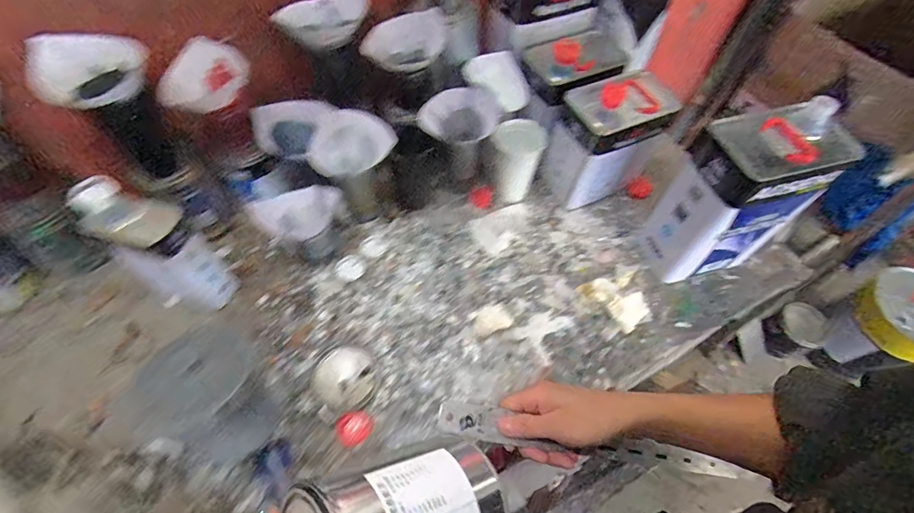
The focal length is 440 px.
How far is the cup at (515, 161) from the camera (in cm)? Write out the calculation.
Edge pixels: (518, 119), (518, 202)
Actual size ≈ 14.9 cm
Size in pixels = 202 - 119 = 83 px
Distance from the camera = focal length × actual size / size in pixels = 440 × 14.9 / 83 = 79.0 cm
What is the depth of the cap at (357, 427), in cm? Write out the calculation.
Edge pixels: (334, 429), (373, 429)
Actual size ≈ 5.2 cm
Size in pixels = 373 - 334 = 39 px
Distance from the camera = focal length × actual size / size in pixels = 440 × 5.2 / 39 = 58.7 cm
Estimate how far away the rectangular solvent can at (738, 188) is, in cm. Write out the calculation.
Edge pixels: (647, 264), (838, 99)
Actual size ≈ 38.3 cm
Size in pixels = √((838 - 647)² + (264 - 99)²) = 252 px
Distance from the camera = focal length × actual size / size in pixels = 440 × 38.3 / 252 = 66.9 cm
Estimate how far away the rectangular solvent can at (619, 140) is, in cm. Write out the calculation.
Edge pixels: (647, 71), (558, 201)
Actual size ≈ 27.9 cm
Size in pixels = √((647 - 558)² + (201 - 71)²) = 158 px
Distance from the camera = focal length × actual size / size in pixels = 440 × 27.9 / 158 = 77.7 cm
